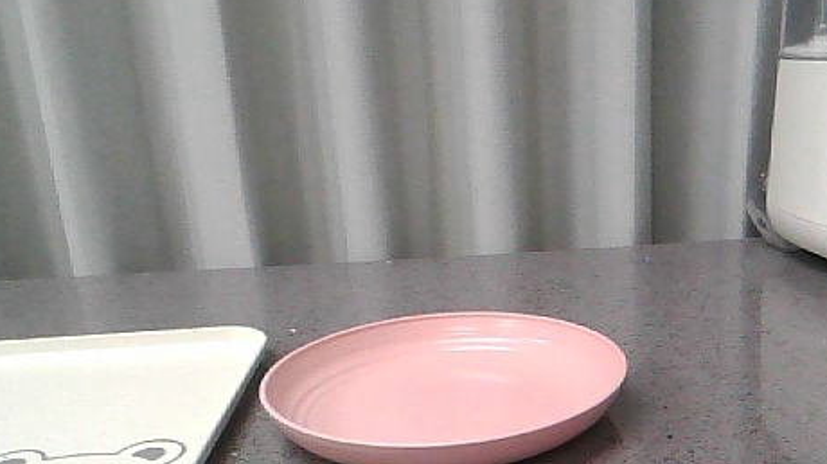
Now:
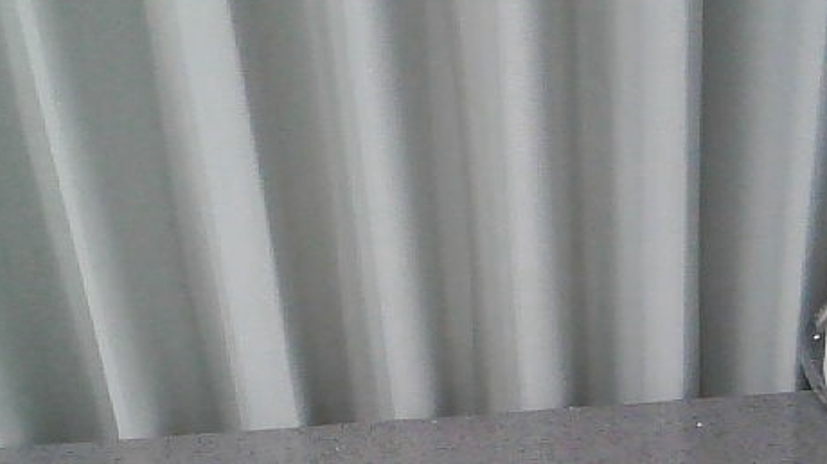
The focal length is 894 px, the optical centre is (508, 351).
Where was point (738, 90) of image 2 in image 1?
out of view
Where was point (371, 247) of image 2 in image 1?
[326, 79]
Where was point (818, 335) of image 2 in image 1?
[764, 186]
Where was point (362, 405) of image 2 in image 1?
[317, 250]
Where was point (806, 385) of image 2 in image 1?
[754, 233]
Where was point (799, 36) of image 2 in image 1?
out of view
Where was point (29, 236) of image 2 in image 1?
out of view
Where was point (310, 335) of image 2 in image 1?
[266, 174]
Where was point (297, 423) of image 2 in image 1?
[252, 263]
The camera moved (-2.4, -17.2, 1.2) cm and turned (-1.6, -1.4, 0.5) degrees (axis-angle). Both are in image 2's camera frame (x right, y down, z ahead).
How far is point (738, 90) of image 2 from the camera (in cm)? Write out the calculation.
In image 1: out of view, so can't triangulate
Depth by eye ≈ 77.8 cm
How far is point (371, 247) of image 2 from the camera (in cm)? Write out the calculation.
In image 1: (326, 79)
Lens distortion: small
Without the rotation = (326, 79) rotated by (1.6, 1.4, -0.5) degrees = (345, 54)
Disparity in y = 54 - 247 = -193 px
Pixels from centre = 54 - 351 = -297 px
Depth = (focal length * move down - pixels from centre * move ahead) / disparity = (894 * (-17.2) - (-297) * 1.2) / (-193) = (-15376.8 - (-356.4)) / (-193) = -15020.4 / (-193) = 77.8 cm
